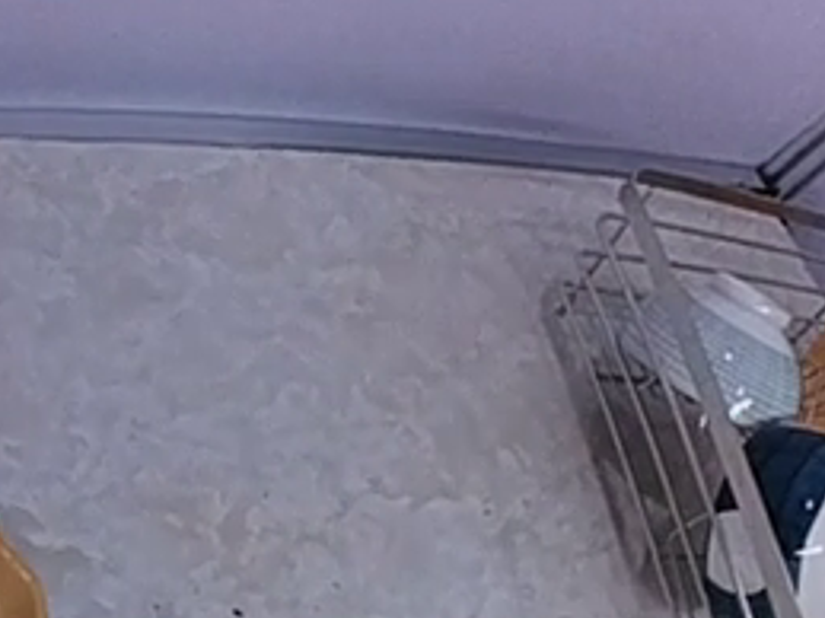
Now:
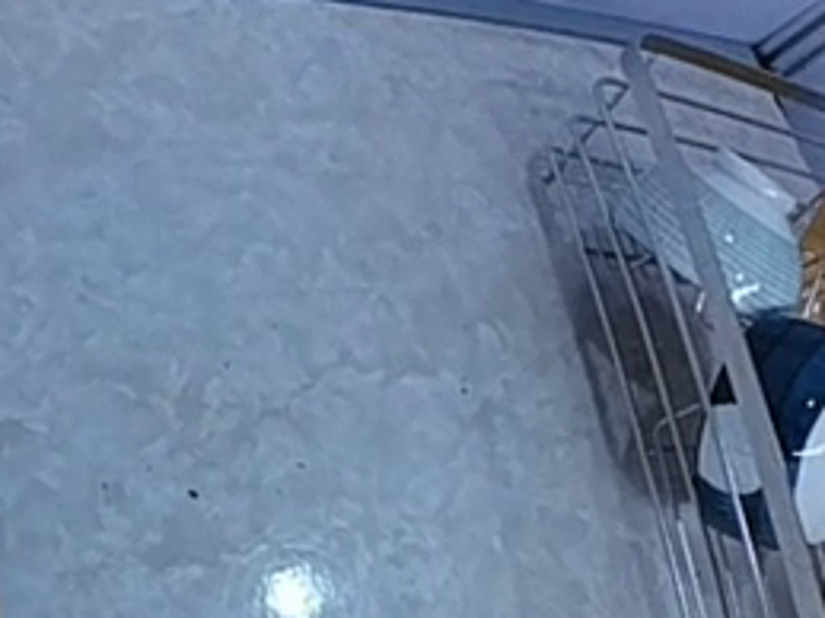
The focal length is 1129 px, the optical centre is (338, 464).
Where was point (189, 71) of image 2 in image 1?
[223, 225]
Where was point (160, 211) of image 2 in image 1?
[201, 356]
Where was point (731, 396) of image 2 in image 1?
[733, 503]
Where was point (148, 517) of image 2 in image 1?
out of view
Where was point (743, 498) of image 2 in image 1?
[750, 598]
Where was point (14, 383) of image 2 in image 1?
[72, 515]
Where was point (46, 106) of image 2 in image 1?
[93, 262]
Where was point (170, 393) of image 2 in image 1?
[214, 521]
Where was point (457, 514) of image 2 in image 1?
out of view
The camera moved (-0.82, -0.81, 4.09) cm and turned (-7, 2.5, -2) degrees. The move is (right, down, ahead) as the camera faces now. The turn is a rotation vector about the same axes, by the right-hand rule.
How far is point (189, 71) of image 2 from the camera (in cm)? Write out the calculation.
Same point in image 1: (223, 225)
Lens distortion: too large to triangulate
Depth by eye ~ 49.7 cm
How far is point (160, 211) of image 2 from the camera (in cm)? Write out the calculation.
Same point in image 1: (201, 356)
Lens distortion: small
Without the rotation = (201, 356) rotated by (7, -2.5, 2) degrees = (154, 208)
Shift in x = 154 - 160 = -6 px, too small to triangulate
Depth by eye ~ 46.2 cm
